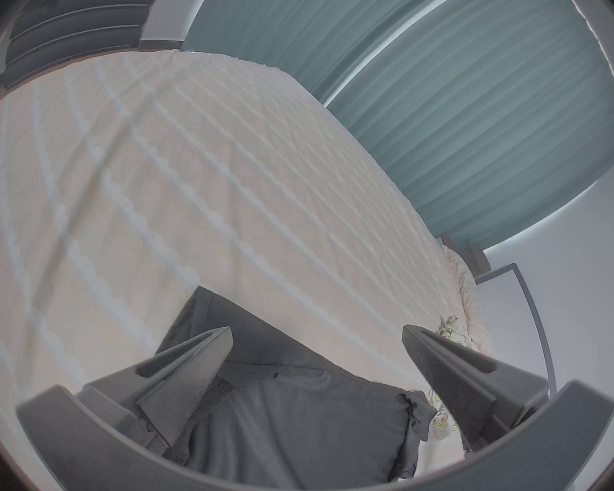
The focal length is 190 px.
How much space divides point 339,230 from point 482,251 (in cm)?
169.0

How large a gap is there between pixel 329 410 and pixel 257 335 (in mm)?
148

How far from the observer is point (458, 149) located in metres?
0.950

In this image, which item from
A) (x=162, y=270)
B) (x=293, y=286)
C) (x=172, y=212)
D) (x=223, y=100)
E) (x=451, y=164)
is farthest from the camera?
(x=451, y=164)

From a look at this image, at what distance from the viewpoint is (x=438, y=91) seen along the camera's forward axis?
779 millimetres

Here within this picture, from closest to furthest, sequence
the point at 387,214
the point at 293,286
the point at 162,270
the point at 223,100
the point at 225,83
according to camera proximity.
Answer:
1. the point at 162,270
2. the point at 293,286
3. the point at 223,100
4. the point at 225,83
5. the point at 387,214

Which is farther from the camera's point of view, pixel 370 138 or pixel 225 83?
pixel 370 138

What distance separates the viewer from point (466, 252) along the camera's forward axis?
1.327 metres

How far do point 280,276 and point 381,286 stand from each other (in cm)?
26.2

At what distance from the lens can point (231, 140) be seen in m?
0.311

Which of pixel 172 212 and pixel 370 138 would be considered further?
pixel 370 138

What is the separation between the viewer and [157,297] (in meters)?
0.154

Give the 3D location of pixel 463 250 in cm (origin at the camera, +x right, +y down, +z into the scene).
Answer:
(141.5, 5.8, 137.2)

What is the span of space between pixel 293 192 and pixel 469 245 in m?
1.818

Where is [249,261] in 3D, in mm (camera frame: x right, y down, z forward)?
(-75, 21, 238)

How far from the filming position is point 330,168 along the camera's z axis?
1.681ft

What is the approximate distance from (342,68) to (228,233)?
1.350m

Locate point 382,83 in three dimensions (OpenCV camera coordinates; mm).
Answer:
(476, -1039, 891)

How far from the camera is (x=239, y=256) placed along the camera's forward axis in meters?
0.233

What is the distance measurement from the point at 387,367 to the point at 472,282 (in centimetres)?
116.0

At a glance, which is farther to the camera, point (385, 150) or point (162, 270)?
point (385, 150)

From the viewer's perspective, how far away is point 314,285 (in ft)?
0.946

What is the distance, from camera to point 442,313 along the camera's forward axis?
603 mm
